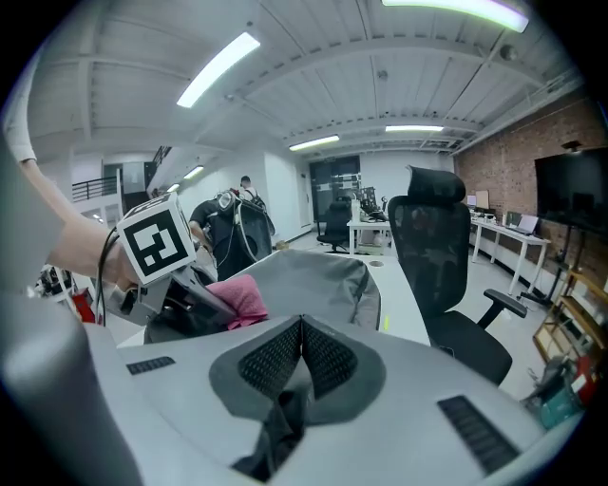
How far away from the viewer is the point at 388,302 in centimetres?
30.5

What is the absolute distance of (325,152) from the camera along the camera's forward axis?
4.03 m

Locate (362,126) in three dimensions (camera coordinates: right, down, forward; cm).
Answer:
(128.5, -261.1, 246.6)

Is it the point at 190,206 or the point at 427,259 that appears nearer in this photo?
the point at 427,259

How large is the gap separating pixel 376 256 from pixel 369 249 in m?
2.12

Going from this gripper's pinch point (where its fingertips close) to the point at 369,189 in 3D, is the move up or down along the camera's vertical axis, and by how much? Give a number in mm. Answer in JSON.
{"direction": "up", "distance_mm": 692}

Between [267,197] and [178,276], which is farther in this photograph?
[267,197]

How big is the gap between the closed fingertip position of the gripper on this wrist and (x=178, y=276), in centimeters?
12.6

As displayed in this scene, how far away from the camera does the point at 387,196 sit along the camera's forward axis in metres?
3.96

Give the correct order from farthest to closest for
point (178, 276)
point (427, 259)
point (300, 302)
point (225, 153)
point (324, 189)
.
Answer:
point (324, 189), point (225, 153), point (427, 259), point (300, 302), point (178, 276)

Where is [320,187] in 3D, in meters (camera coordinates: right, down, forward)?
(0.603, -2.066, 4.804)

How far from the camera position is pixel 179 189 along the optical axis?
4341mm

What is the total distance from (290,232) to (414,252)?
3.70 meters

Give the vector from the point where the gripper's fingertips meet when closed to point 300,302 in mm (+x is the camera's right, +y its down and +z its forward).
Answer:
(2, 56, 163)

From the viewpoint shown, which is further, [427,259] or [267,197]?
[267,197]

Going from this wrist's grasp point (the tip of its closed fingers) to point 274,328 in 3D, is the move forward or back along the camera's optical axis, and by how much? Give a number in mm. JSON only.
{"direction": "back", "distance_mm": 24}

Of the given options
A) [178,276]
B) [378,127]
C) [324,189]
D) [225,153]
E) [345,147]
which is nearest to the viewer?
[178,276]

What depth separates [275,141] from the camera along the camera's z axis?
3.15m

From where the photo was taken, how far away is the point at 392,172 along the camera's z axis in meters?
3.68

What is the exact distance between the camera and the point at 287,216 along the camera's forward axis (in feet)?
12.77

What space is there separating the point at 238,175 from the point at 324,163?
285.8 cm

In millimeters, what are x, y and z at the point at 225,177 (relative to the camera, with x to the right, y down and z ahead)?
(-2118, -1894, 3420)

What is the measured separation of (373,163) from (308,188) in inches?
91.15

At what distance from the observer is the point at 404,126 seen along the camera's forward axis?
6.439ft

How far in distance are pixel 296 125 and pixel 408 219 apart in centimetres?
343.7

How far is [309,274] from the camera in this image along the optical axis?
1.178 feet

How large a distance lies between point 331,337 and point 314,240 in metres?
3.98
